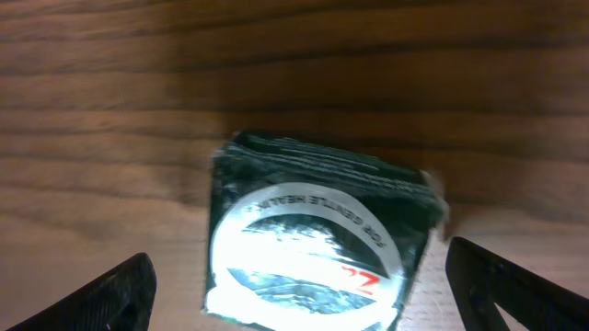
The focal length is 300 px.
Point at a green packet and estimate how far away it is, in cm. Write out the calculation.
Pixel: (326, 215)
Edges: (210, 219), (417, 265)
Apparent size = sqrt((417 - 210)**2 + (265 - 219)**2) = 212 px
True size ~ 6.5 cm
Distance = focal length * true size / apparent size = 300 * 6.5 / 212 = 9.2 cm
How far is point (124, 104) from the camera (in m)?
0.107
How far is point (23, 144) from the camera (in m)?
0.120
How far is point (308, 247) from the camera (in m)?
0.089
